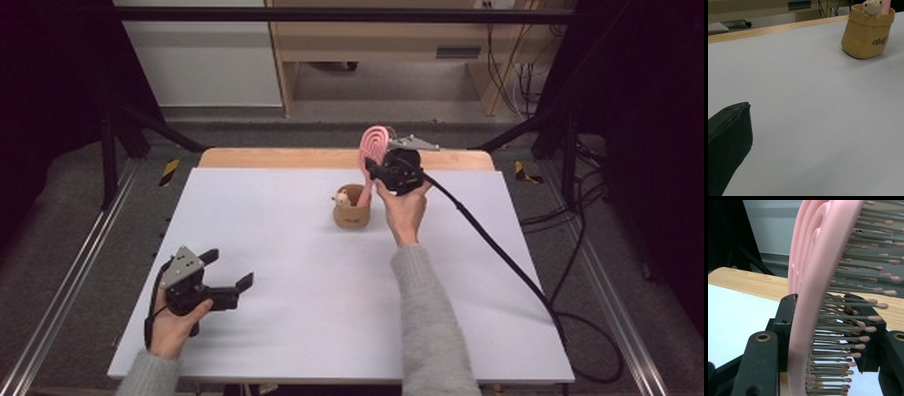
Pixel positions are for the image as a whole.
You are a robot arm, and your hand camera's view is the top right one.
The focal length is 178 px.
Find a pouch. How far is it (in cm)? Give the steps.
Location: (866, 33)
Edges: (846, 25), (887, 37)
Apparent span = √((887 - 846)² + (37 - 25)²) = 43 px
True span ≈ 7.5 cm
Depth = focal length · true span / apparent span = 178 · 7.5 / 43 = 31.0 cm
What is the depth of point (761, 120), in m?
0.202
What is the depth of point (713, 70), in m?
0.271
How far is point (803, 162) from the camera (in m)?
0.167
